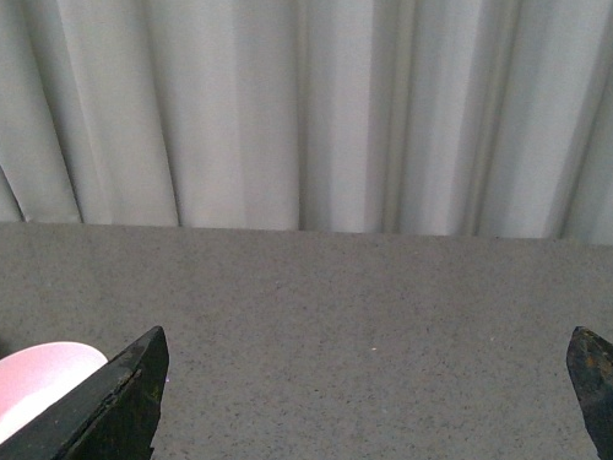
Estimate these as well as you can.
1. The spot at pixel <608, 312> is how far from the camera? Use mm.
Looking through the camera, the spot at pixel <608, 312> is about 547 mm away.
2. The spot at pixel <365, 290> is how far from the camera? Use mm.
Looking through the camera, the spot at pixel <365, 290> is about 586 mm away.
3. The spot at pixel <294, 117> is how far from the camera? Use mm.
Looking through the camera, the spot at pixel <294, 117> is about 636 mm away.
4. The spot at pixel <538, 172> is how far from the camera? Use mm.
Looking through the camera, the spot at pixel <538, 172> is about 654 mm away.
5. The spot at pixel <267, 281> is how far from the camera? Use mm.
Looking through the camera, the spot at pixel <267, 281> is about 606 mm away.
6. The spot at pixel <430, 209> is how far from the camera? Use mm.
Looking through the camera, the spot at pixel <430, 209> is about 704 mm away.
